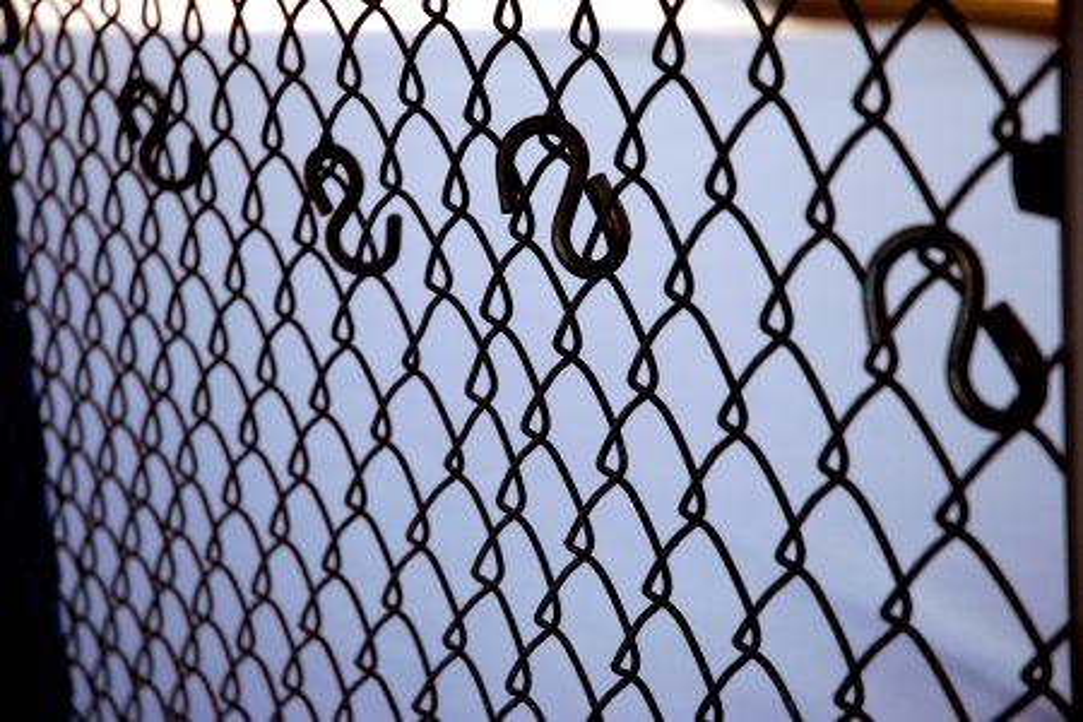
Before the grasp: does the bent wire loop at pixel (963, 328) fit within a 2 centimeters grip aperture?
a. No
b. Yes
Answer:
a
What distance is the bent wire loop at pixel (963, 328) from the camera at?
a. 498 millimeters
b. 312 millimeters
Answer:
a
